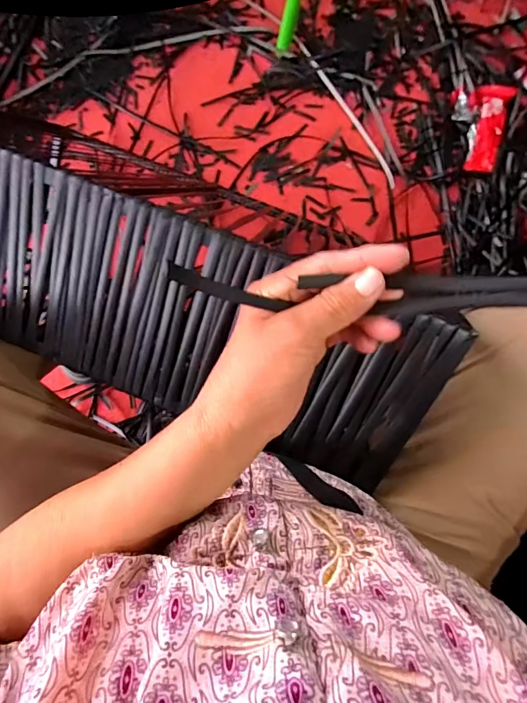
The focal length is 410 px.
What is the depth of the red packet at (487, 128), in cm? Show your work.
Edges: (496, 84), (470, 172)
Physical span ≈ 19.6 cm
Span in pixels = √((496 - 470)² + (172 - 84)²) = 92 px
Depth = focal length · physical span / span in pixels = 410 · 19.6 / 92 = 87.3 cm
